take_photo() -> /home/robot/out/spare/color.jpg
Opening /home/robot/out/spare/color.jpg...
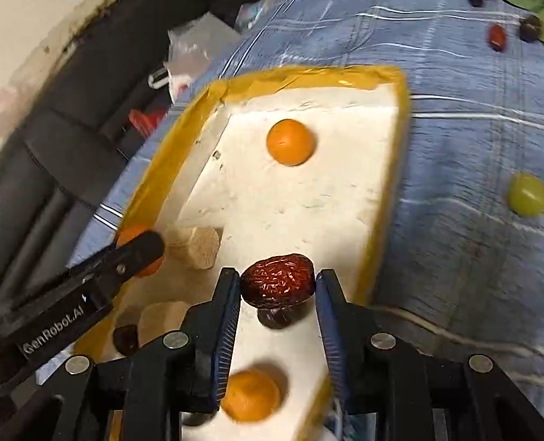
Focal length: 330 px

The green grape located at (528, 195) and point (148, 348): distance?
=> 185 millimeters
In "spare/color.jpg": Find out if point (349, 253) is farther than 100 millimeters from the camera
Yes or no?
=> yes
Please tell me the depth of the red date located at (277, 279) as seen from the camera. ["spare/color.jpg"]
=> 120 millimeters
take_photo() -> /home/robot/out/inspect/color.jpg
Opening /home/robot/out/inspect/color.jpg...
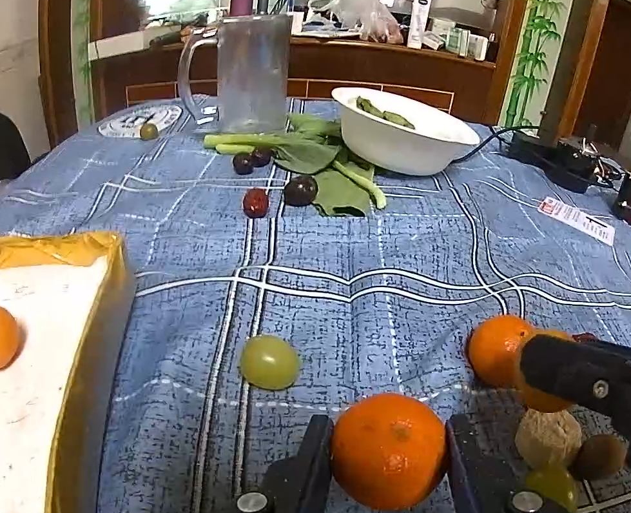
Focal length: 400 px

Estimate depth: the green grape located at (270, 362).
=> 164 millimeters
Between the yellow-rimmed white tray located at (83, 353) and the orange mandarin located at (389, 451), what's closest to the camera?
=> the orange mandarin
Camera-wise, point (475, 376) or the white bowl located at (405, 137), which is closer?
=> point (475, 376)
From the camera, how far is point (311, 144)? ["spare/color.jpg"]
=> 238 millimeters
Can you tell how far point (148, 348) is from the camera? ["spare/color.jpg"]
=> 75 millimeters
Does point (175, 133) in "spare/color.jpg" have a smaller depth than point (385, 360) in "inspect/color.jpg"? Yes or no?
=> no
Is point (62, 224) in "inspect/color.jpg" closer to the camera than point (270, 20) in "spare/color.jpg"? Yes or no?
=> yes
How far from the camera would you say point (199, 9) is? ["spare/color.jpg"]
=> 978 millimeters
